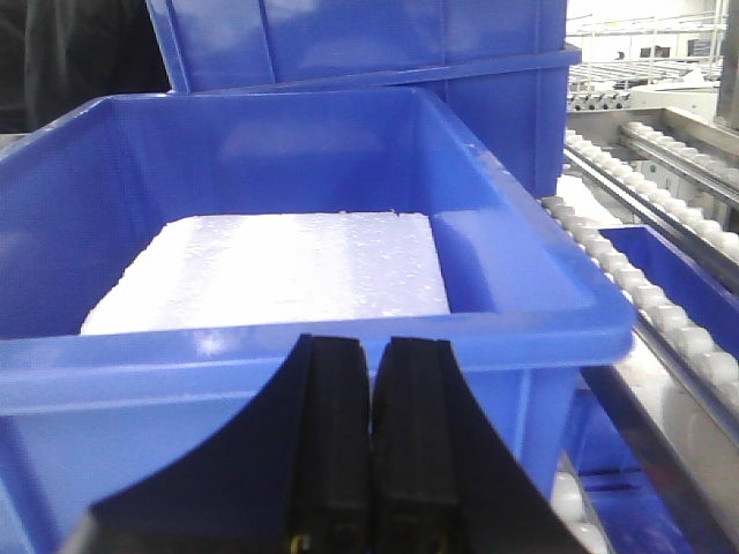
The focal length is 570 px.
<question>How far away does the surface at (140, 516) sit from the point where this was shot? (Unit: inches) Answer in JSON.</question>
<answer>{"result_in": 2.4}</answer>
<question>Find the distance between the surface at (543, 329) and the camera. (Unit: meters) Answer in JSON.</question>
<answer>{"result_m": 0.195}</answer>
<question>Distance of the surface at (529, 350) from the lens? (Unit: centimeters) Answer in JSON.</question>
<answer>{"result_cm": 19.5}</answer>
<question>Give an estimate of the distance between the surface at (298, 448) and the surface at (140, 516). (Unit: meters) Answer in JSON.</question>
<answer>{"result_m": 0.024}</answer>
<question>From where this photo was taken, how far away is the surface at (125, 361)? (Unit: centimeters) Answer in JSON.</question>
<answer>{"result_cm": 18.6}</answer>
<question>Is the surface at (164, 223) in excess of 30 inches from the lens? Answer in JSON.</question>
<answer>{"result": false}</answer>
